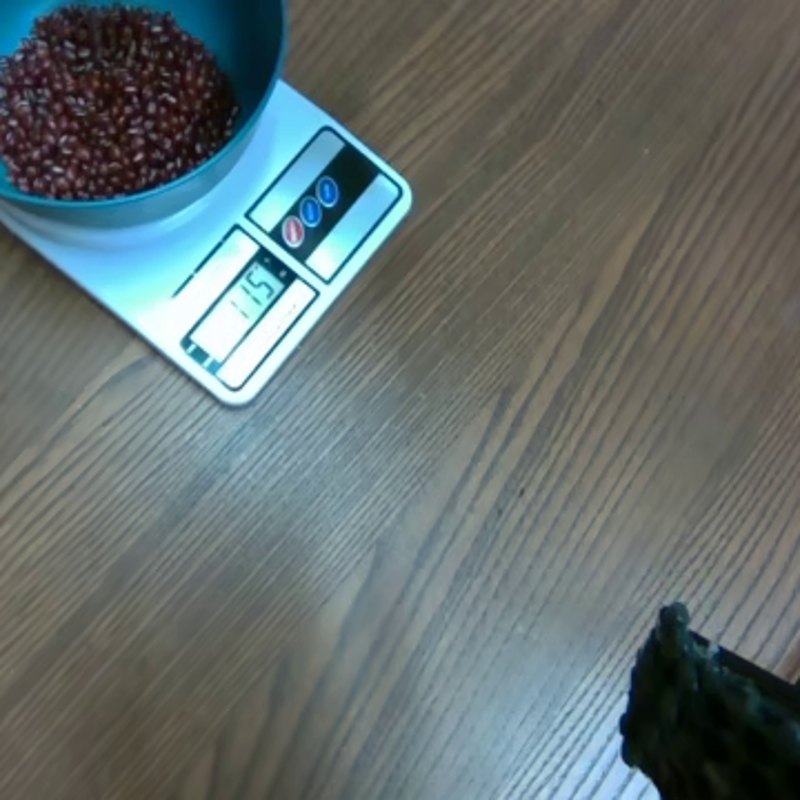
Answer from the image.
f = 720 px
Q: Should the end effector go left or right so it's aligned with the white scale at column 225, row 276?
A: I'm going with left.
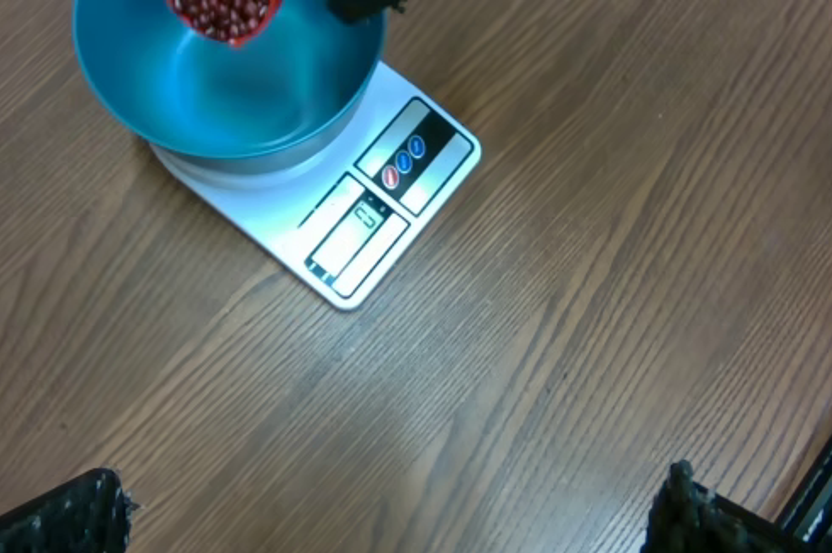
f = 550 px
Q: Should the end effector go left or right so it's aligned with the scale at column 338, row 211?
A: I'm going with left.
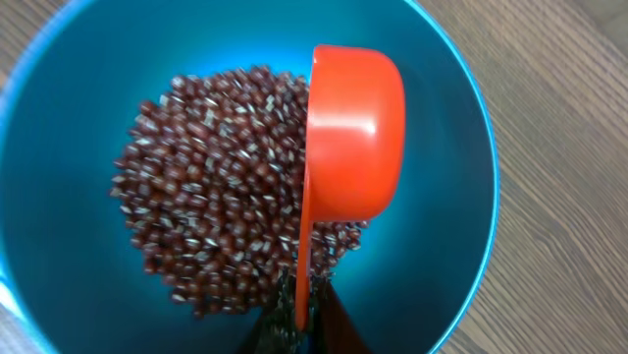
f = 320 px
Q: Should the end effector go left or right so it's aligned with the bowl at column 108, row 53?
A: I'm going with left.
